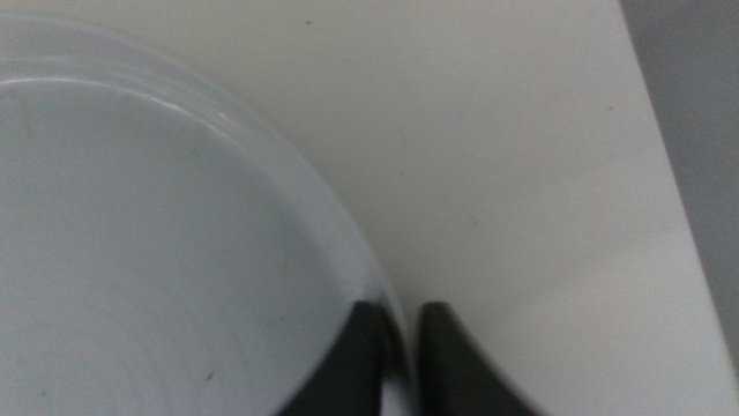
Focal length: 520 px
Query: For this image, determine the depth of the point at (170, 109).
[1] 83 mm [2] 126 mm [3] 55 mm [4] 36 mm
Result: 2
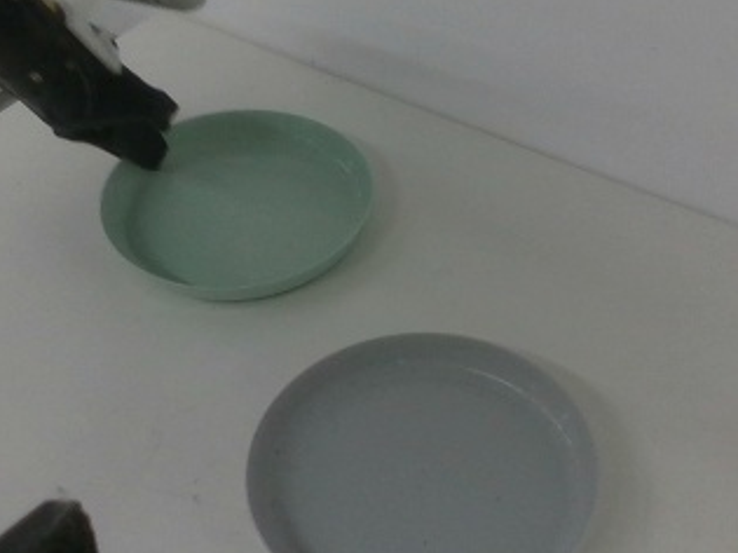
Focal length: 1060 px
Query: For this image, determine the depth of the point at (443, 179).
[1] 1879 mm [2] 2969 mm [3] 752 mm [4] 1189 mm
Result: 3
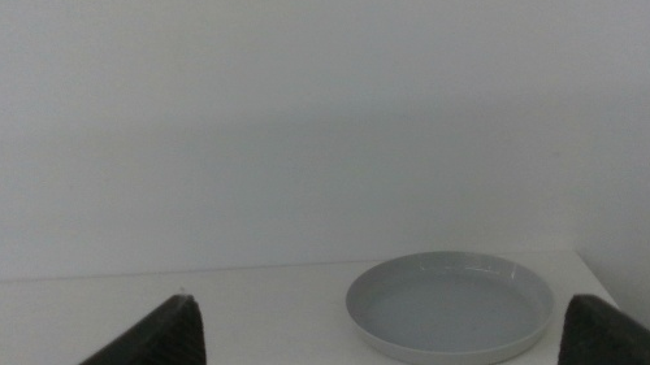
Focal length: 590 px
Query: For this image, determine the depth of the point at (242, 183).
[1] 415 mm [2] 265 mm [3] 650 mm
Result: 3
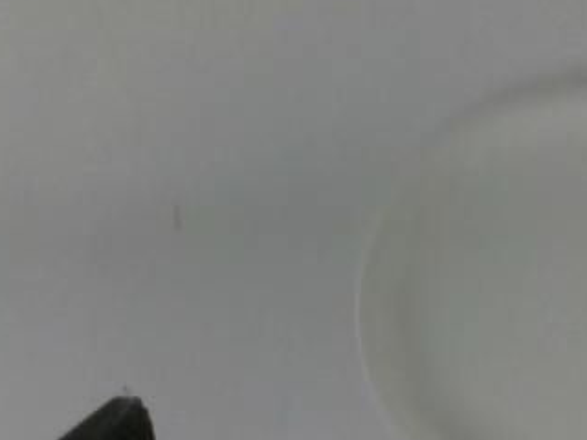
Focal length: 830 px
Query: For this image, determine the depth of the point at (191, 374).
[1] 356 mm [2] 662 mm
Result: 1
